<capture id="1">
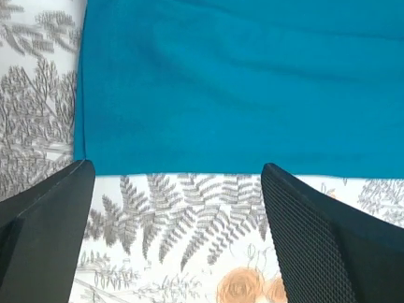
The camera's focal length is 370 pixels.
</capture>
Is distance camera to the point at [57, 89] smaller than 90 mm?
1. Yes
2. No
2
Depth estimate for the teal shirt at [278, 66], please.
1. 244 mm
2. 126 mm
1
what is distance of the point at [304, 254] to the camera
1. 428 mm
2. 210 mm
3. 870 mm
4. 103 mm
4
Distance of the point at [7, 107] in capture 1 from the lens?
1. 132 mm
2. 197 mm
2
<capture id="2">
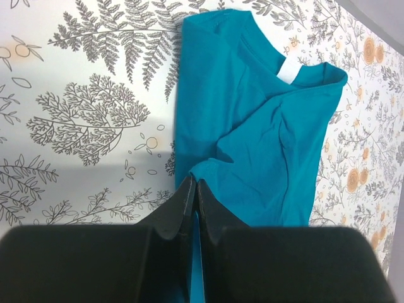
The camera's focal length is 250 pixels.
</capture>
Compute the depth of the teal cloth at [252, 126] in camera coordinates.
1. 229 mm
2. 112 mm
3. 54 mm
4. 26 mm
1
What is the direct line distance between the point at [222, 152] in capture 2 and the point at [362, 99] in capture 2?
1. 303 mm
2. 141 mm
1
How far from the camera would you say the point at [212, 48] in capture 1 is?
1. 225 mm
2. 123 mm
1
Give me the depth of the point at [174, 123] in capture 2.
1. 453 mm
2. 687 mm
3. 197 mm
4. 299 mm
3
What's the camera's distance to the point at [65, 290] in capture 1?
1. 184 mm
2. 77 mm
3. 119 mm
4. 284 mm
3
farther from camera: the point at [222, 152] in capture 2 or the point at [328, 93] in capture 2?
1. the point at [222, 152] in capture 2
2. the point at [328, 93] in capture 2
2
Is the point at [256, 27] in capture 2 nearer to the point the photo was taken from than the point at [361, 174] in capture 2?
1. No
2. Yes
2
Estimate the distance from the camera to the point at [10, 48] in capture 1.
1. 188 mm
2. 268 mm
1
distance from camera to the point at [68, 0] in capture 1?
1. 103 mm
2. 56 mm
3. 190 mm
3
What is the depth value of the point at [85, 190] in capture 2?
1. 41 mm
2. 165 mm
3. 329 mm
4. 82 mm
2
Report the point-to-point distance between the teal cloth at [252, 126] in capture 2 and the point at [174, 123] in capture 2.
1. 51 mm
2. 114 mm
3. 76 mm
3
